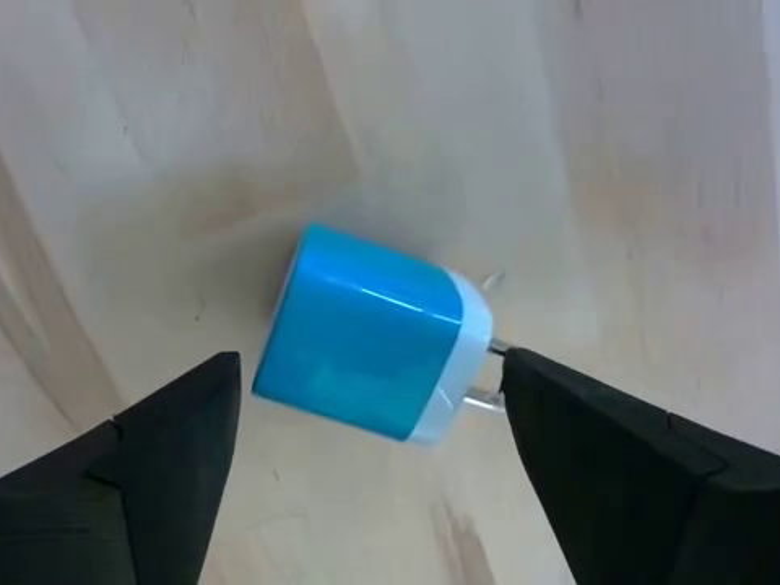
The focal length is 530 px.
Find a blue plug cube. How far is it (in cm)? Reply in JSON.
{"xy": [358, 351], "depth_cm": 10.1}
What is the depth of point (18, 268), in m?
0.127
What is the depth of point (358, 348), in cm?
10.1
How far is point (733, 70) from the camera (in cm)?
11.3
